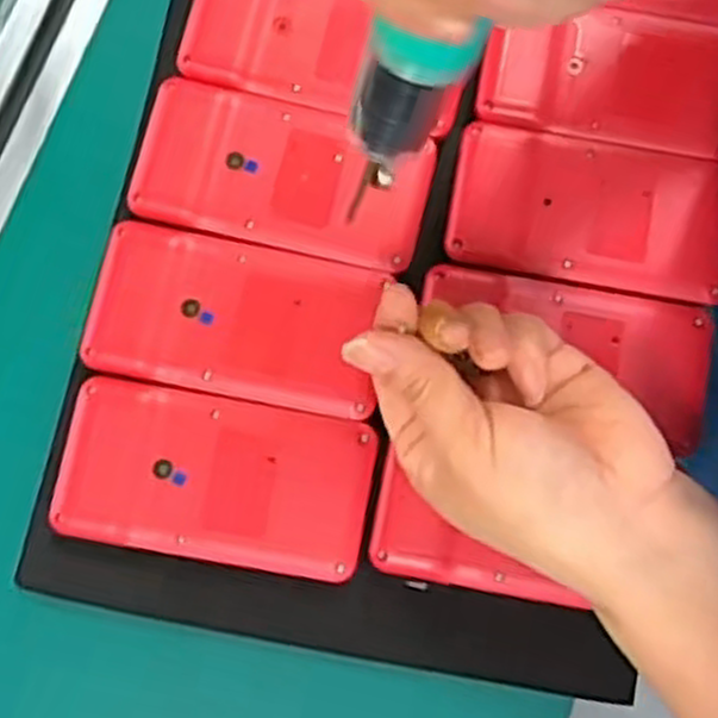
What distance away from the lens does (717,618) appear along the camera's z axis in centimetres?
29.3

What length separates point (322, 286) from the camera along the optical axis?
378 millimetres

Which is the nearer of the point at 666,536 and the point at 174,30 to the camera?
the point at 666,536

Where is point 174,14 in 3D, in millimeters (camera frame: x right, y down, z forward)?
(-91, -170, 449)

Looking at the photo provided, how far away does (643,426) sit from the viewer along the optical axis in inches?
12.13

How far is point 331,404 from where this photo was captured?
0.376 meters

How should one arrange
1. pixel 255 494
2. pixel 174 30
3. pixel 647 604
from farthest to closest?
pixel 174 30
pixel 255 494
pixel 647 604

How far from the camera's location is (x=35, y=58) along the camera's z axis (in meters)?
0.431

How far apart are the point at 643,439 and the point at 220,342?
0.171 m

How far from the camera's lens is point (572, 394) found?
1.050 feet

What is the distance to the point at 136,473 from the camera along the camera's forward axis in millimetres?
376

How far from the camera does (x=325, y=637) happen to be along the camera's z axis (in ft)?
1.253

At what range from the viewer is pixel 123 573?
390mm

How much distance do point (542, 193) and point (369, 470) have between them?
0.135m

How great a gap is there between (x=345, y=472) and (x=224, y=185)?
5.05 inches

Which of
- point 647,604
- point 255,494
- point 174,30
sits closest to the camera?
point 647,604

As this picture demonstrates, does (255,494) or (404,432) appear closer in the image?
(404,432)

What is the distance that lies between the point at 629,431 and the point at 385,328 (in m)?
0.088

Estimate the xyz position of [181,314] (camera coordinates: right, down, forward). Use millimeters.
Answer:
(-71, -18, 380)

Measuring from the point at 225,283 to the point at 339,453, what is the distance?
83mm

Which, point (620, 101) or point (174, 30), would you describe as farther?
point (174, 30)

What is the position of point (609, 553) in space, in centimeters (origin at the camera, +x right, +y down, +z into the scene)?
(7.8, 6.0, 28.7)

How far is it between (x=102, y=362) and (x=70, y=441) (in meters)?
0.033
